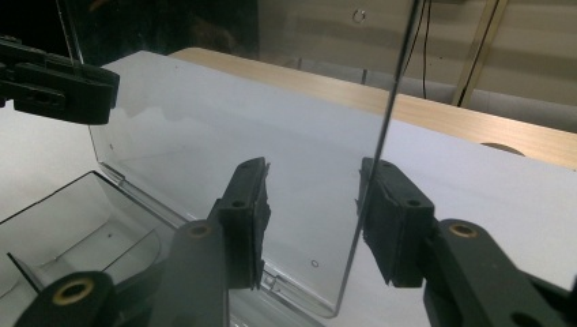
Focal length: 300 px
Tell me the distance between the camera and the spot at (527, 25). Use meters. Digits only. 1.075
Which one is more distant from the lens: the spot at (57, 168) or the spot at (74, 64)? spot at (57, 168)
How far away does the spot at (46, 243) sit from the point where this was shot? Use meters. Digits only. 0.188
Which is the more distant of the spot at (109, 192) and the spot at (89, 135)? spot at (89, 135)
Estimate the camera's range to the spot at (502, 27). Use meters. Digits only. 1.112
